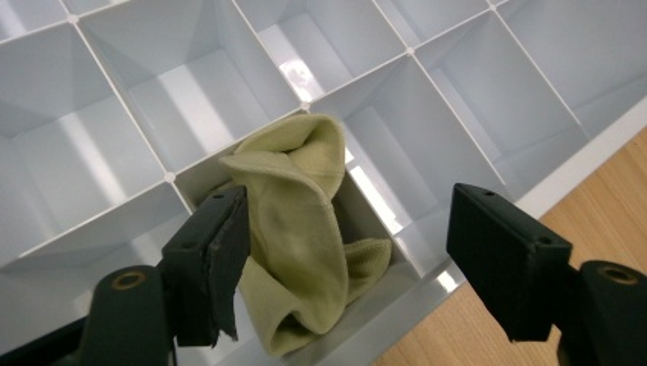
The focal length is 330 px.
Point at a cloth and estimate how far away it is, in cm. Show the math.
Pixel: (309, 273)
Edges: (256, 134), (337, 319)
Apparent span = sqrt((337 - 256)**2 + (319 - 134)**2) = 202 px
Real span ~ 6.9 cm
Depth = focal length * real span / apparent span = 330 * 6.9 / 202 = 11.3 cm
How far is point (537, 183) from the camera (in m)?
0.12
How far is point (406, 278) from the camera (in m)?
0.11
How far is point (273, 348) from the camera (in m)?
0.10
